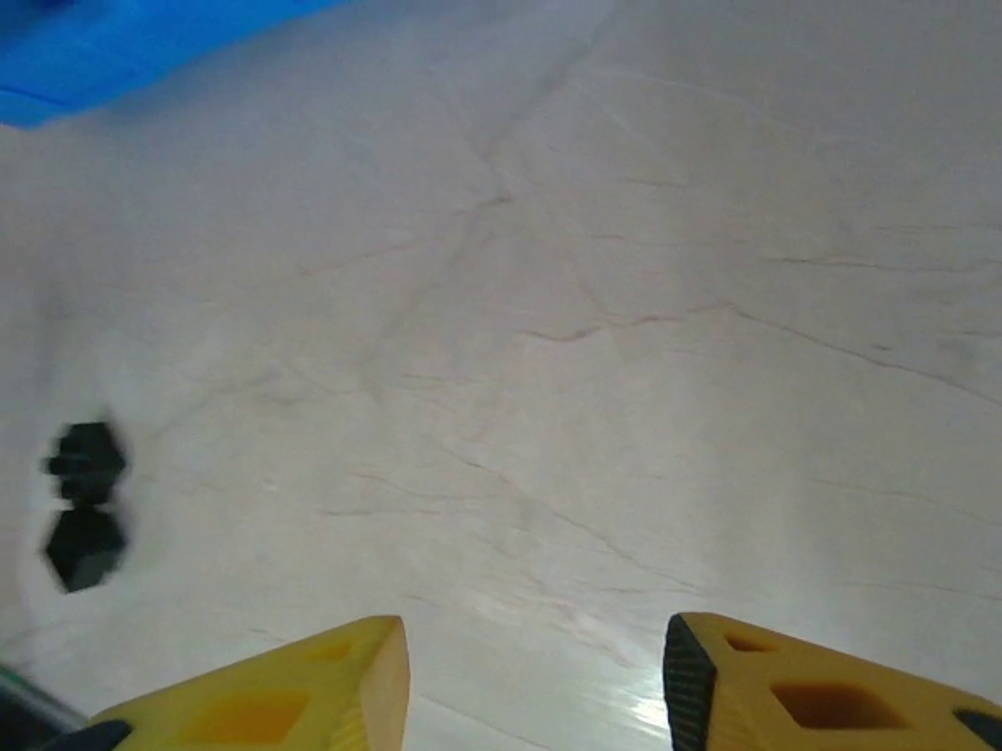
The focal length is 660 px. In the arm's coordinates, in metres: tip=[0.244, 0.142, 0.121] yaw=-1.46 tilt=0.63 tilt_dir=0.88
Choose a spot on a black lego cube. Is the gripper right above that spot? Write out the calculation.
Black lego cube: at (87, 543)
Where the gripper would land: (708, 511)
Offset right in the image ≈ -0.310 m
Offset up in the image ≈ -0.039 m
Image right, in the arm's axes = (cos(yaw), sin(yaw)) = (cos(-1.46), sin(-1.46)) = (0.111, -0.994)
Image up, in the arm's axes = (-sin(yaw), cos(yaw)) = (0.994, 0.111)
Move = offset right × image right + offset up × image up = -0.310 × (0.111, -0.994) + (-0.039) × (0.994, 0.111) = (-0.073, 0.304) m
Target = tip + move = (0.244, 0.142) + (-0.073, 0.304) = (0.171, 0.446) m
Distance to move = √((-0.073)² + 0.304²) = 0.313 m
Lined up (within 0.02 m)? 0.313 ≥ 0.02, so no
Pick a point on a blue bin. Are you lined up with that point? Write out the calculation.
Blue bin: at (72, 54)
Where the gripper would land: (708, 511)
Offset right in the image ≈ -0.232 m
Offset up in the image ≈ 0.170 m
Image right, in the arm's axes = (cos(yaw), sin(yaw)) = (cos(-1.46), sin(-1.46)) = (0.111, -0.994)
Image up, in the arm's axes = (-sin(yaw), cos(yaw)) = (0.994, 0.111)
Move = offset right × image right + offset up × image up = -0.232 × (0.111, -0.994) + 0.170 × (0.994, 0.111) = (0.143, 0.249) m
Target = tip + move = (0.244, 0.142) + (0.143, 0.249) = (0.387, 0.391) m
Distance to move = √(0.143² + 0.249²) = 0.287 m
Lined up (within 0.02 m)? 0.287 ≥ 0.02, so no
